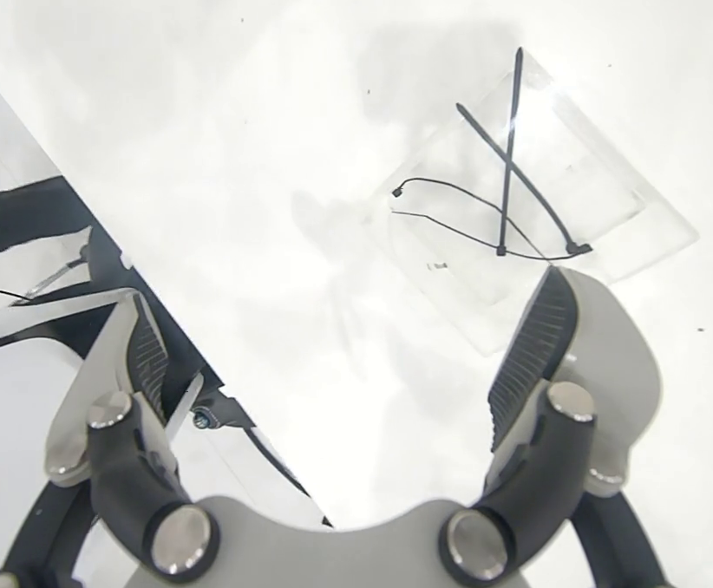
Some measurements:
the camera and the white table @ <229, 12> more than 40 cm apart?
Nope
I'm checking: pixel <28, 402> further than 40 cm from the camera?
Nope
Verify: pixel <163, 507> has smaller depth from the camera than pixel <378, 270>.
Yep
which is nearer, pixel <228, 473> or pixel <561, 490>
pixel <561, 490>
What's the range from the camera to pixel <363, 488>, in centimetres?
31.5
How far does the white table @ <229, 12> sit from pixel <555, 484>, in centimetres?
23.8
